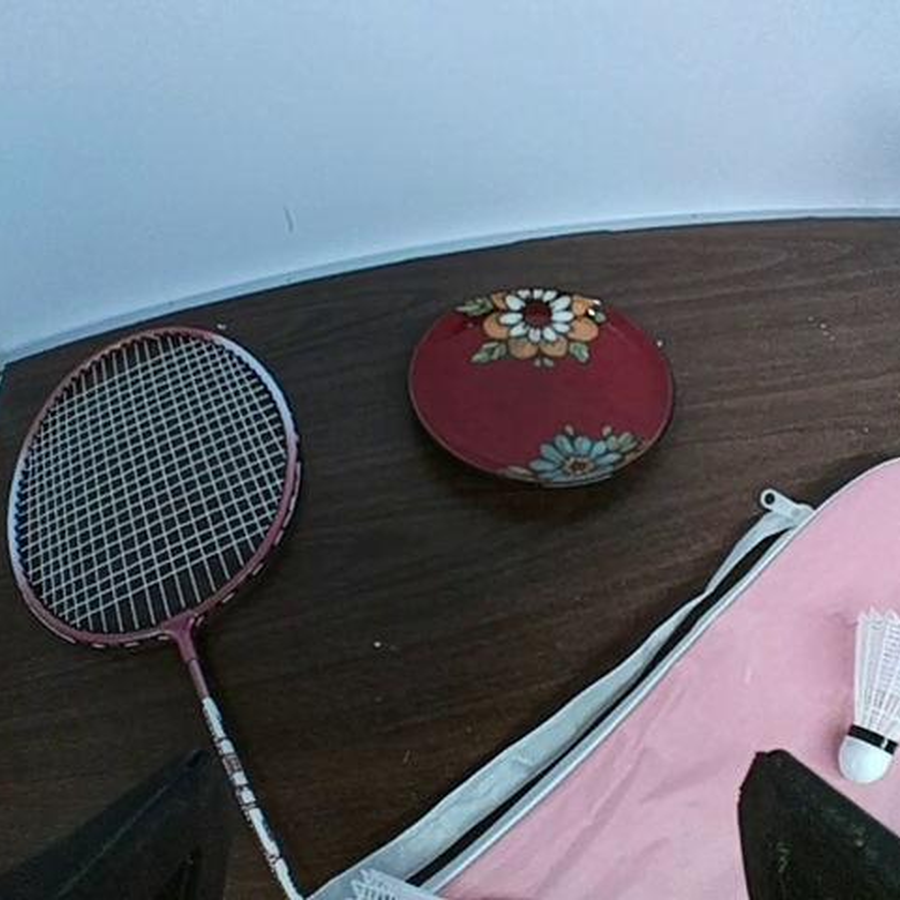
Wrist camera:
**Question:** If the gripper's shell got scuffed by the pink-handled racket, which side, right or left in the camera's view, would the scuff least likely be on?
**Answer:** Right

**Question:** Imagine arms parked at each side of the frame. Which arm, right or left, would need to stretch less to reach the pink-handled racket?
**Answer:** Left

